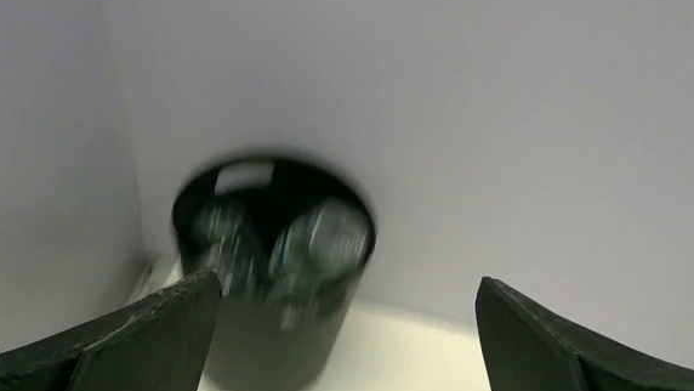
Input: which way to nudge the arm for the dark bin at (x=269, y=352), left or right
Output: left
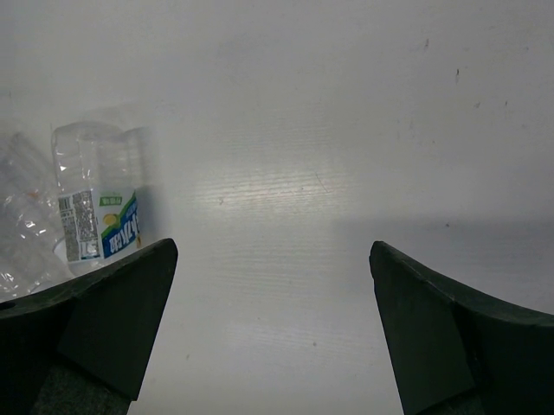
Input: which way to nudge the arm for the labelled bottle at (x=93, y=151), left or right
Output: left
